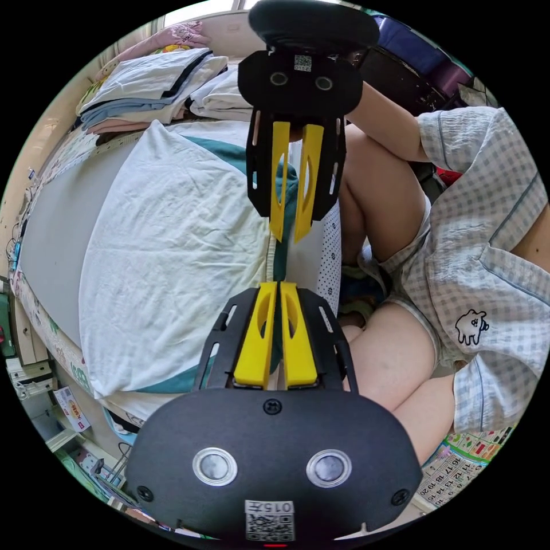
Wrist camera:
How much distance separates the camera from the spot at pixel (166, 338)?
17.6 cm
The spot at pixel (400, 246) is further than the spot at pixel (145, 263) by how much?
15.7 cm
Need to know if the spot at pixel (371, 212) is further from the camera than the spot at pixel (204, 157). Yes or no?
Yes
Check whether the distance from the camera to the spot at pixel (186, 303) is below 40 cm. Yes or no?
Yes
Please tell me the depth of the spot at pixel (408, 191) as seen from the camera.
24.4 cm
